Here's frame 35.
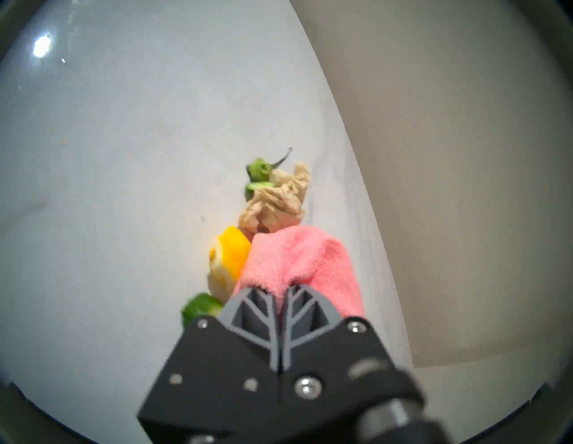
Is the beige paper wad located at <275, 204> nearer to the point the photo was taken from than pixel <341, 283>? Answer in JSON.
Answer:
{"estimate": false}
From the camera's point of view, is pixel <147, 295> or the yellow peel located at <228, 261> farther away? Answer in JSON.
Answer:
{"estimate": "yellow peel located at <228, 261>"}
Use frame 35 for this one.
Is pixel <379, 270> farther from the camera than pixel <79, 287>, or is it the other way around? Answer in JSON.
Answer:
{"estimate": "pixel <379, 270>"}
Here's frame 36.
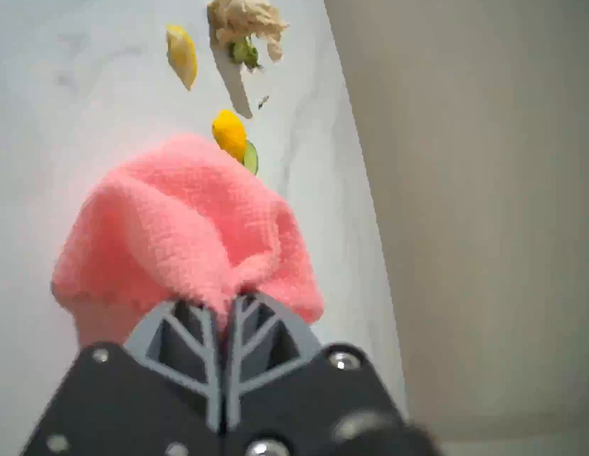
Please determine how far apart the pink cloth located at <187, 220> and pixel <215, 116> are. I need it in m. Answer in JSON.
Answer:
{"estimate_m": 0.141}
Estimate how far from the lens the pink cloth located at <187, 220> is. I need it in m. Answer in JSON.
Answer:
{"estimate_m": 0.113}
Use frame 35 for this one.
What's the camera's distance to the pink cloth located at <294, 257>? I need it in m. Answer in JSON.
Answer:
{"estimate_m": 0.121}
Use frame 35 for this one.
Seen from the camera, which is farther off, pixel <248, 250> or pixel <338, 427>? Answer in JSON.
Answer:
{"estimate": "pixel <248, 250>"}
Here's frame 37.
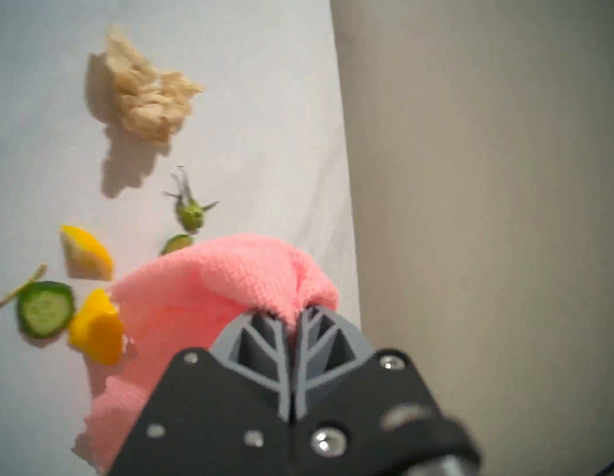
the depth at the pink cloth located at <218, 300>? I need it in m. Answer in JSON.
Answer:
{"estimate_m": 0.116}
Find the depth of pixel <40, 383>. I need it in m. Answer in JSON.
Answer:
{"estimate_m": 0.103}
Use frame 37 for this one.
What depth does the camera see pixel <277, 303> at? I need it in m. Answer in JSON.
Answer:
{"estimate_m": 0.101}
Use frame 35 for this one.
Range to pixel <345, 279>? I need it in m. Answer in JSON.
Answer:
{"estimate_m": 0.121}
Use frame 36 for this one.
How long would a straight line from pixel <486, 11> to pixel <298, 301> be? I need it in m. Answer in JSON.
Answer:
{"estimate_m": 0.986}
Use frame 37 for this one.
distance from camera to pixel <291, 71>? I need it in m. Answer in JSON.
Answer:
{"estimate_m": 0.402}
